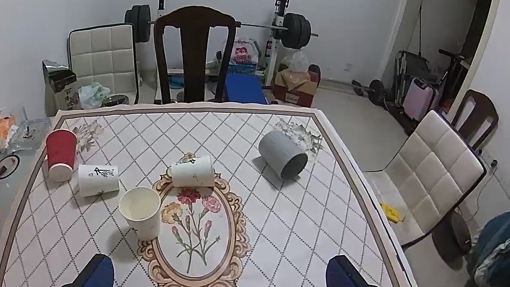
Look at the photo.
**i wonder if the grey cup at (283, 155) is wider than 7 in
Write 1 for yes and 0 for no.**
0

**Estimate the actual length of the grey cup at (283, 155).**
4.9 in.

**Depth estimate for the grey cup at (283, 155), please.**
22.7 in.

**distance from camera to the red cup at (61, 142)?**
21.7 in.

